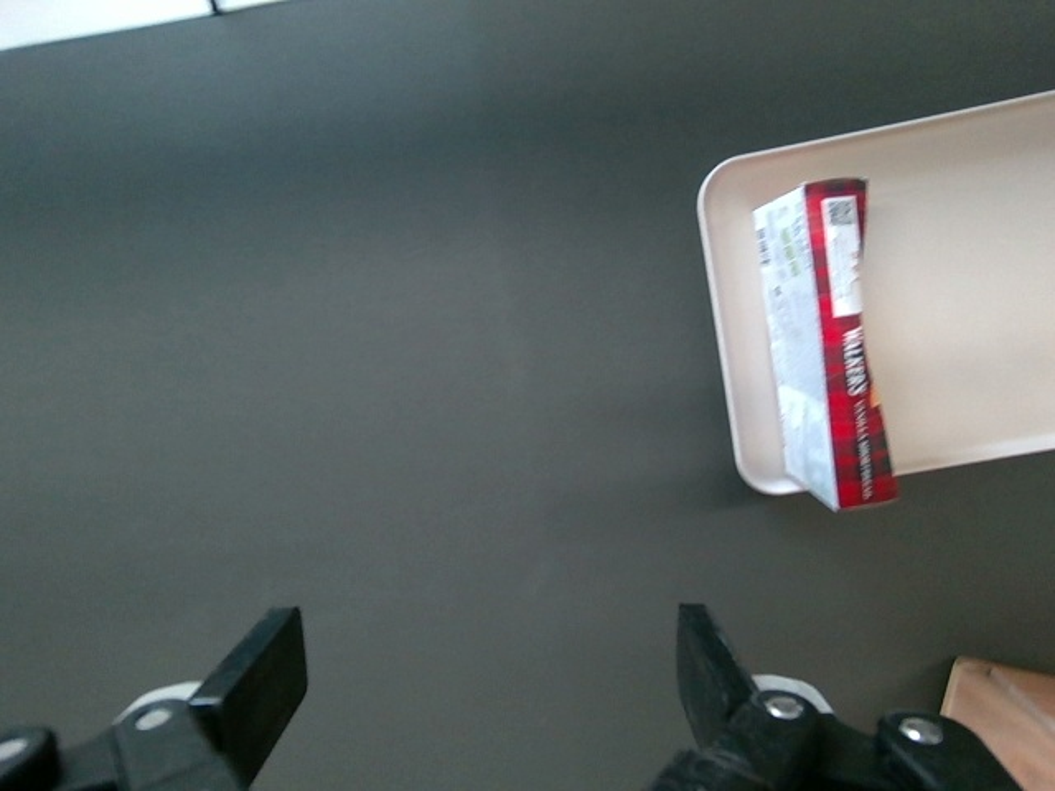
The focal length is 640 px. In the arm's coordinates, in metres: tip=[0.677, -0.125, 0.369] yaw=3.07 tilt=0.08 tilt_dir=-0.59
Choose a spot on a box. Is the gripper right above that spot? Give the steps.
Box: pixel (834, 348)
Spot straight below the gripper: (544, 412)
Error right in the picture ~ 0.187 m
Error up in the picture ~ 0.055 m
Picture right, in the arm's axes = (cos(yaw), sin(yaw)) = (cos(3.07), sin(3.07)) = (-0.997, 0.072)
Picture up, in the arm's axes = (-sin(yaw), cos(yaw)) = (-0.072, -0.997)
Move = error right * picture right + error up * picture up = 0.187 * (-0.997, 0.072) + 0.055 * (-0.072, -0.997) = (-0.190, -0.041) m
Target = tip + move = (0.677, -0.125) + (-0.190, -0.041) = (0.487, -0.166) m
Length of the move = sqrt((-0.190)**2 + (-0.041)**2) = 0.194 m
Lined up (within 0.02 m)? 0.194 >= 0.02, so no
